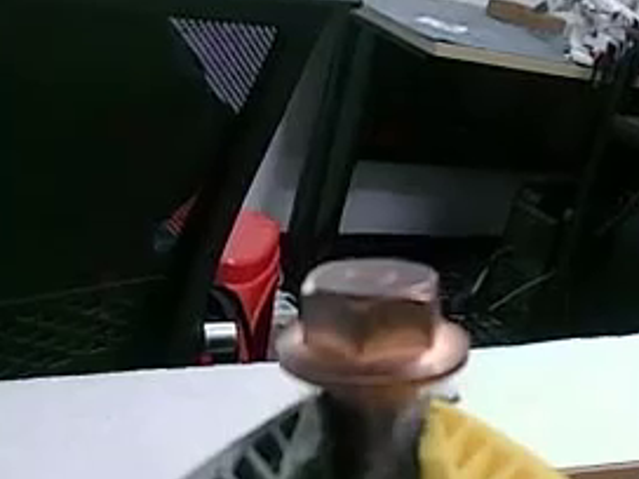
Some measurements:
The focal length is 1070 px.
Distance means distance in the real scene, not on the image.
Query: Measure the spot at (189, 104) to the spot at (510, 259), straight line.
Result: My estimate is 161.9 cm.
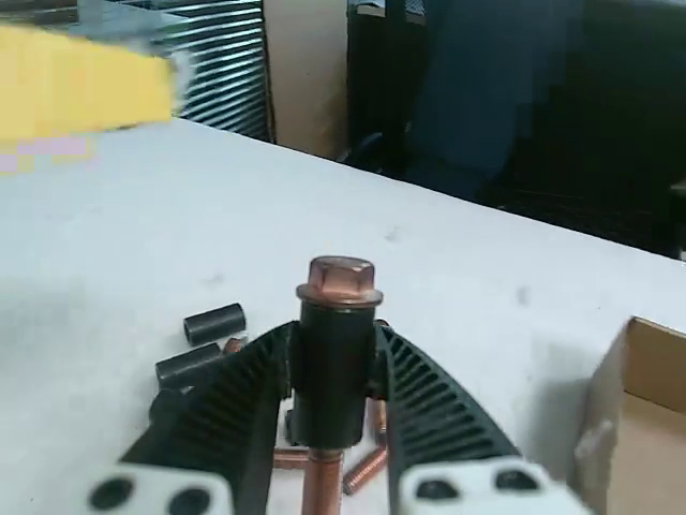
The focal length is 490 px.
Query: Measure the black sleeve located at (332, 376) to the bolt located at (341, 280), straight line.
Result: My estimate is 2.4 cm.
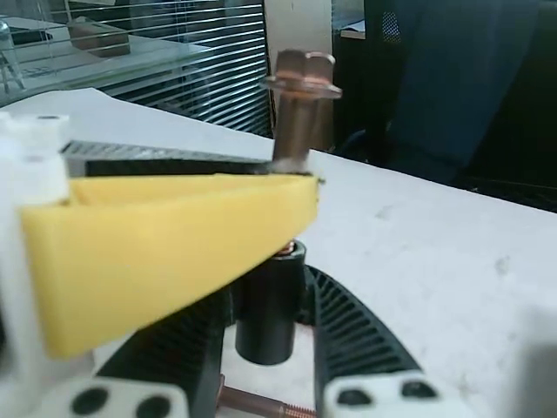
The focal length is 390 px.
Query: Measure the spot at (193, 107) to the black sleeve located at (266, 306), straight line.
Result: My estimate is 104.8 cm.
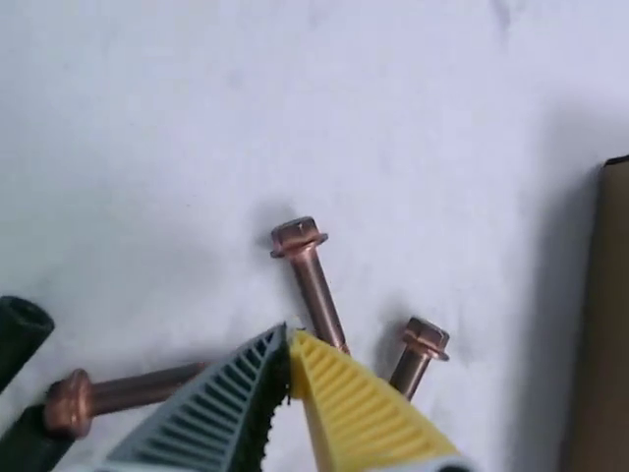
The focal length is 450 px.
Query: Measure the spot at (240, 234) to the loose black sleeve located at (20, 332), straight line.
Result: My estimate is 6.4 cm.
